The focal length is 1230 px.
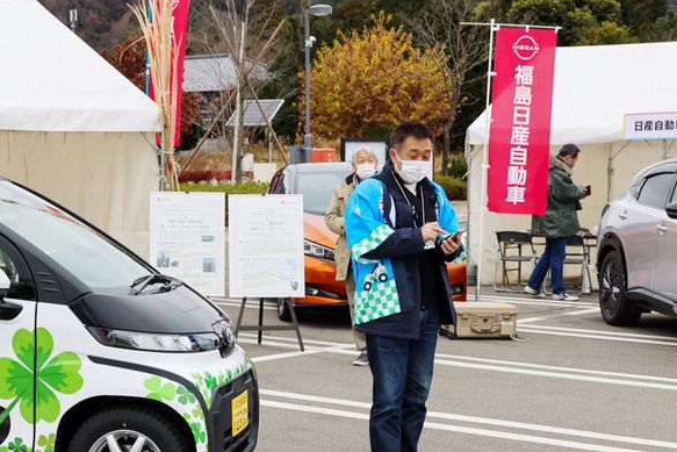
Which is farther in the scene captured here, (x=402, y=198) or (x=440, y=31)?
(x=440, y=31)

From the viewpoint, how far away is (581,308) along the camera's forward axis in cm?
1572

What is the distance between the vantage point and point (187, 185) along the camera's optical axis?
3612cm

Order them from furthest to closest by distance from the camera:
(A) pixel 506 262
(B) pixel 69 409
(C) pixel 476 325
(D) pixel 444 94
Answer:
1. (D) pixel 444 94
2. (A) pixel 506 262
3. (C) pixel 476 325
4. (B) pixel 69 409

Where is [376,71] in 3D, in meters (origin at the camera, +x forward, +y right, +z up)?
(46.60, 1.43, 5.79)

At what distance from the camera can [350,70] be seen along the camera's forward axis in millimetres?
47156

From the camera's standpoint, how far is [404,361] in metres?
6.23

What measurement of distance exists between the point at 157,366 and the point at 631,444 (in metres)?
3.54

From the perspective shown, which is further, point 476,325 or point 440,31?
point 440,31

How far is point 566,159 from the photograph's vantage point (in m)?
16.8

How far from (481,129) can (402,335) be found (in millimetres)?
10303

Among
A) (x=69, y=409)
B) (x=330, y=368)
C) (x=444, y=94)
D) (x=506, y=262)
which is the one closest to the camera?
(x=69, y=409)

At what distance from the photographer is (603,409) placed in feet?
29.5

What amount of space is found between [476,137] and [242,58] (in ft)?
91.3

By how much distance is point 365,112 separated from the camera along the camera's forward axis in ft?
155

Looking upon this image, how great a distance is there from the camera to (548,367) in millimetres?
10943

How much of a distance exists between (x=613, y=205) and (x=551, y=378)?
13.8 ft

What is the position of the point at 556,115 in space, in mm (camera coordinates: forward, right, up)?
(17136, 2996, 1511)

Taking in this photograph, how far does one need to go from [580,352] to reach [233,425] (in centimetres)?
655

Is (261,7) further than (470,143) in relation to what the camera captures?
Yes

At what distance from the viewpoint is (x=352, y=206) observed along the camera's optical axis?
20.4ft

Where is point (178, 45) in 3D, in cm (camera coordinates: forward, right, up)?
(1513, -197, 221)

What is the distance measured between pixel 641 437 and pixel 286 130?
51147mm
